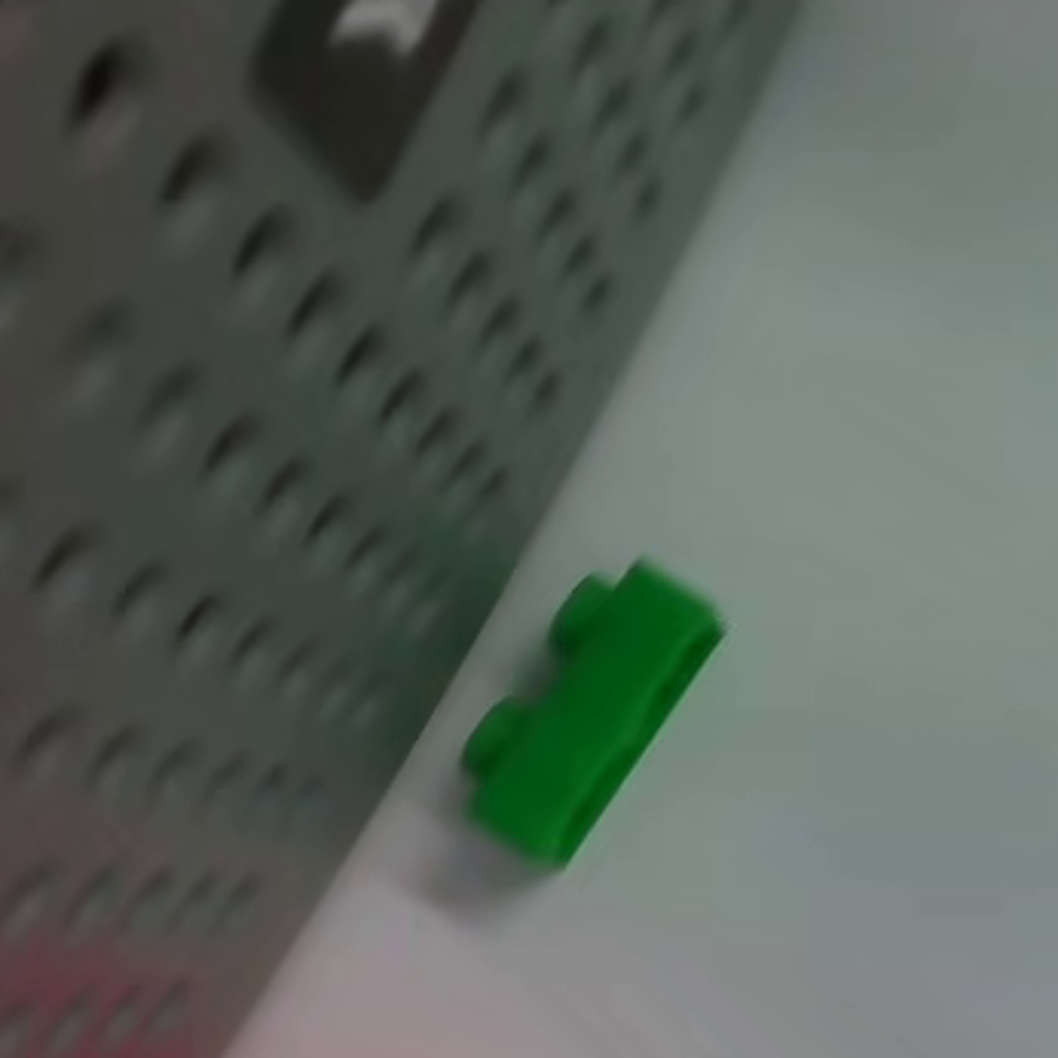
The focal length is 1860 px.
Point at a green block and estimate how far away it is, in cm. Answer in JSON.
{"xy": [548, 759], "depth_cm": 18.5}
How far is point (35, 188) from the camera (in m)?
0.082
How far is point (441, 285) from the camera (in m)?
0.132
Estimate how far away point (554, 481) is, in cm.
18.7
